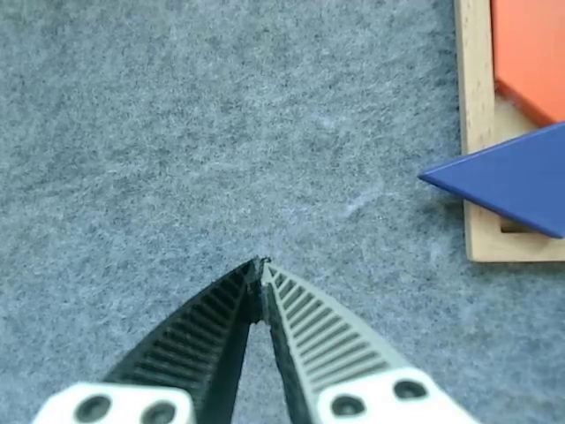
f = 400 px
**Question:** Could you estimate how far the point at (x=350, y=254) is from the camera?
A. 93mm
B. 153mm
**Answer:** B

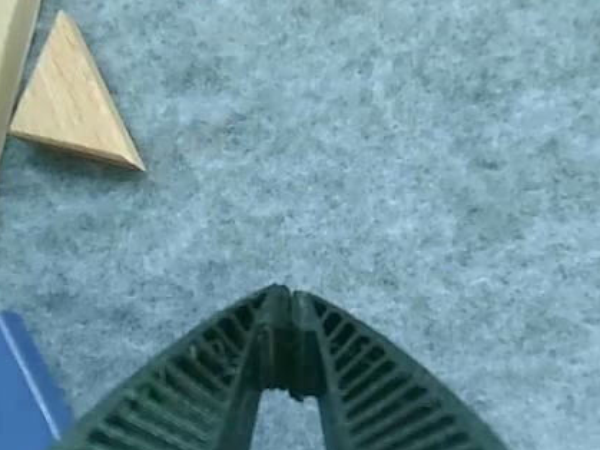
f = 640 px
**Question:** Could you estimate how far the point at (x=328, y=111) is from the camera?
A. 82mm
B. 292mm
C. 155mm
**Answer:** C

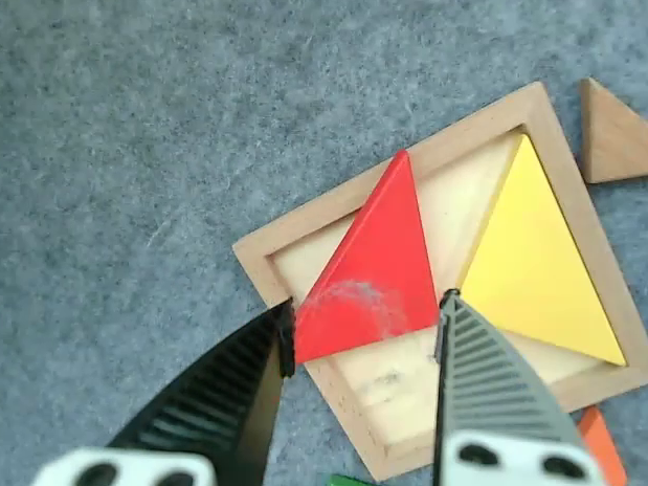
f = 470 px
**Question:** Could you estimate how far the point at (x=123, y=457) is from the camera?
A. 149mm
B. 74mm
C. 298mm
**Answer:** B

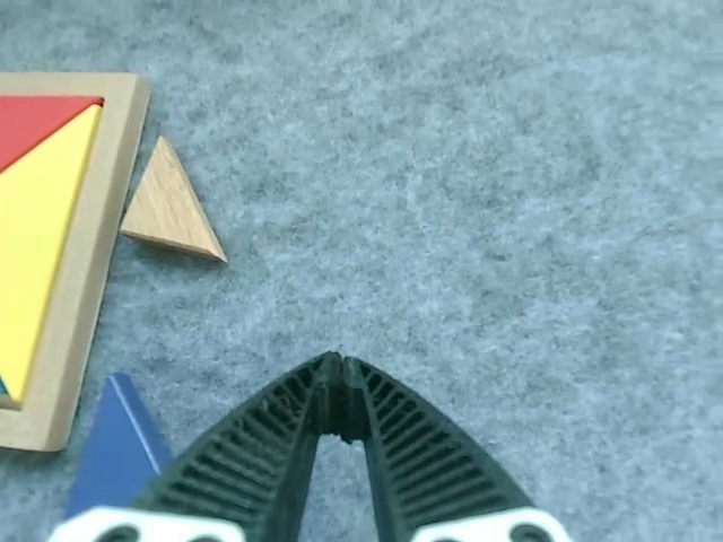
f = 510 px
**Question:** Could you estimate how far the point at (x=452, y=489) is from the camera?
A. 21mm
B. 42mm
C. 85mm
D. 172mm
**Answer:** C

